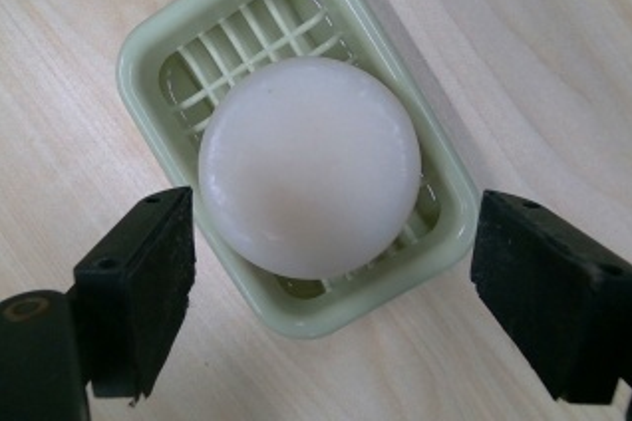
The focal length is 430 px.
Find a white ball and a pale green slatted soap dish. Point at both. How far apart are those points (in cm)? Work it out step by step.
White ball: at (311, 155), depth ≈ 12.2 cm
Pale green slatted soap dish: at (275, 8), depth ≈ 15.4 cm
Offset across the image ≈ 5.6 cm
Depth offset = 15.4 - 12.2 = 3.2 cm
Total distance = √(offset across the image² + depth offset²) = √(5.6² + 3.2²) = 6.4 cm
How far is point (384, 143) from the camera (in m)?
0.121
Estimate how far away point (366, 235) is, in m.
0.125
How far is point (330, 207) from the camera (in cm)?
12.4
